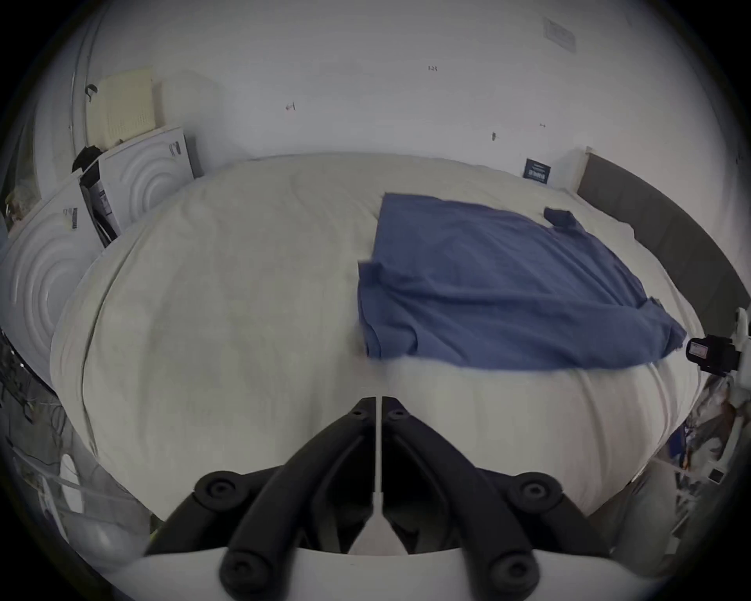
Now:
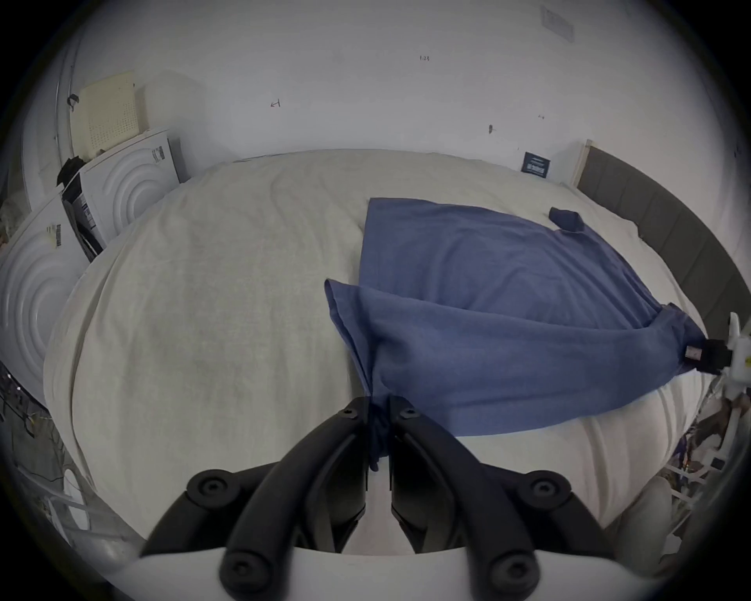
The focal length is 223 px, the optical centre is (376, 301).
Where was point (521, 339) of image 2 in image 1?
[513, 307]
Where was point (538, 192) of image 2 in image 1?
[537, 195]
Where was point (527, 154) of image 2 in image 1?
[528, 160]
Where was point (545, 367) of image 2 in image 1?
[535, 332]
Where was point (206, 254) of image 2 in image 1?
[233, 235]
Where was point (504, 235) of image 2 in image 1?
[501, 228]
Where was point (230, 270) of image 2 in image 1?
[258, 248]
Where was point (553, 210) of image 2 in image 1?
[547, 210]
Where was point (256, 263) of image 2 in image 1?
[282, 242]
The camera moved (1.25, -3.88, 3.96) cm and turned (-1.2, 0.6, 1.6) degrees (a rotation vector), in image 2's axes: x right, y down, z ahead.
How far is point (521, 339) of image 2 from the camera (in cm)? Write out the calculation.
Same point in image 1: (513, 307)
Lens distortion: too large to triangulate
Depth by eye ≈ 18.6 cm
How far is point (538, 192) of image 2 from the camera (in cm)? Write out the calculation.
Same point in image 1: (537, 195)
Lens distortion: too large to triangulate
Depth by eye ≈ 56.3 cm
